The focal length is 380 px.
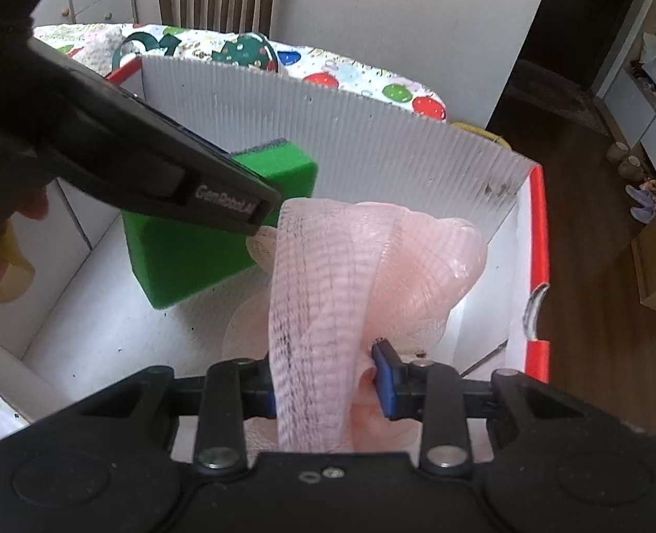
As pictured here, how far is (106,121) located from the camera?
0.06m

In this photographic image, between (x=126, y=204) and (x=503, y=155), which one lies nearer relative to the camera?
(x=126, y=204)

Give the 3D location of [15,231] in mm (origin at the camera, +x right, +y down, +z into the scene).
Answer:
(-179, -18, 168)

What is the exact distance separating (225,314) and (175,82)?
0.16m

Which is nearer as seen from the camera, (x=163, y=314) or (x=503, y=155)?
(x=503, y=155)

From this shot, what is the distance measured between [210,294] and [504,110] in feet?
6.68

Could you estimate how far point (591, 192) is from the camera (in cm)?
154.9

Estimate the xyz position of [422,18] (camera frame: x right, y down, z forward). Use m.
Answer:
(0.270, -0.709, 0.924)

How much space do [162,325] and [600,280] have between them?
1.57 metres

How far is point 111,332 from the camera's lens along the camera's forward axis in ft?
0.73

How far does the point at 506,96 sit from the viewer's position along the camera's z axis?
1.88 meters

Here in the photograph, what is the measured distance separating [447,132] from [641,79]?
2670mm

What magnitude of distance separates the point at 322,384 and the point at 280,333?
0.060 feet

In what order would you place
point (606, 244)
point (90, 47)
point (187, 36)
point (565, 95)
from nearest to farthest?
point (90, 47)
point (187, 36)
point (606, 244)
point (565, 95)

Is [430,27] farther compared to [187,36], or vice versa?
[430,27]

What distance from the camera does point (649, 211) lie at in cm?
150.1

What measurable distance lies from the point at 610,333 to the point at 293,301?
4.846 feet

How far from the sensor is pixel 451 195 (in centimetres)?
23.7

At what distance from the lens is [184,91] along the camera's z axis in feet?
0.77

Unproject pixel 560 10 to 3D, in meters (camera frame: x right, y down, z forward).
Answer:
(1.533, -1.685, 1.790)

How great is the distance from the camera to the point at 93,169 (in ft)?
0.21

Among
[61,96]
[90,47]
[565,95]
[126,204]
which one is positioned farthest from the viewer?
[565,95]

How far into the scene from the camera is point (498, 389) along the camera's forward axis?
0.08 metres
